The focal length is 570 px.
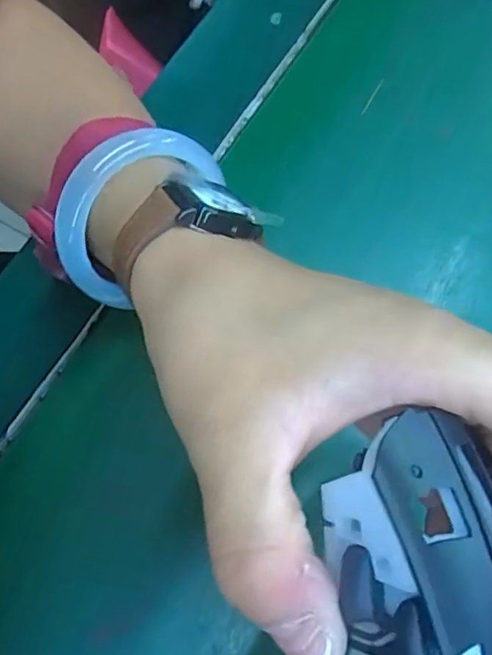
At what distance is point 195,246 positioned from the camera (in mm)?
162

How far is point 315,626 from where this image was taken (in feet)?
0.357

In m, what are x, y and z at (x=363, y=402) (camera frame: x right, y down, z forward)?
(0.027, 0.018, 0.126)

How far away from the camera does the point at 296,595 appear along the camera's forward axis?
0.358ft

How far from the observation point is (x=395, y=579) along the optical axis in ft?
0.348

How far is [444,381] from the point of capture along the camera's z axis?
0.121 metres

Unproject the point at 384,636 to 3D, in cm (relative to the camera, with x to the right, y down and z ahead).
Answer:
(2.8, 6.3, 11.0)

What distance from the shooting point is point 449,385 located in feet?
0.397

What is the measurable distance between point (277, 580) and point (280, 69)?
0.278 m

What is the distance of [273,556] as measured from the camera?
111mm

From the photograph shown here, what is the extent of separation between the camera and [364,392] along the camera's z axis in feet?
0.415

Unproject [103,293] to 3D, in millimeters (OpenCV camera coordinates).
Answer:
(-51, -12, 214)

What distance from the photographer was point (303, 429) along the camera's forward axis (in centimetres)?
12.5
